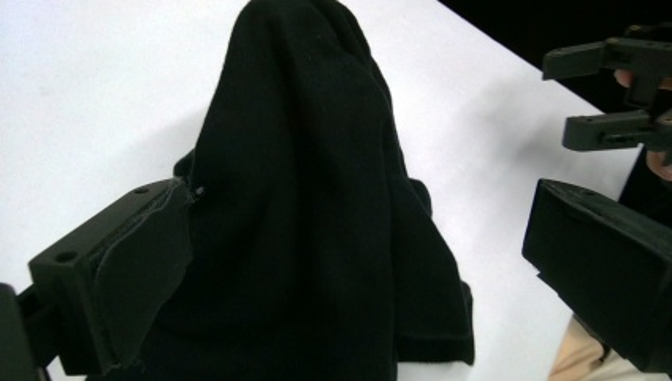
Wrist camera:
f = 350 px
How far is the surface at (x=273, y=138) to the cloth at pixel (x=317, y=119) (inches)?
about 0.8 in
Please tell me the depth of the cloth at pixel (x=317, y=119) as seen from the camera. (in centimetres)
about 13.6 cm
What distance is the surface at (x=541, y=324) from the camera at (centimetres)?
about 23.1 cm
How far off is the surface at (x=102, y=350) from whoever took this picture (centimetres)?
about 6.1 cm
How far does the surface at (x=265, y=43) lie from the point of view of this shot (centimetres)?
about 14.1 cm
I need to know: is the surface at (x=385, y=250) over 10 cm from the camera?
yes
